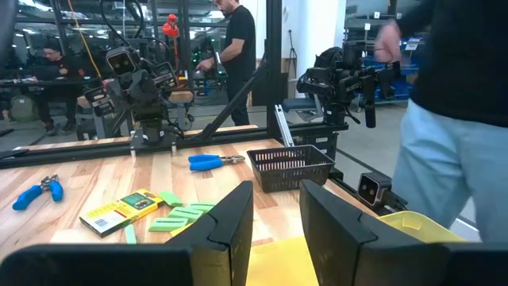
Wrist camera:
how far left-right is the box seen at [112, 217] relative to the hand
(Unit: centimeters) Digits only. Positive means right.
-24.2
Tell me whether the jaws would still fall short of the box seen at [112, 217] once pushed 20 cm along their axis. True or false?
true
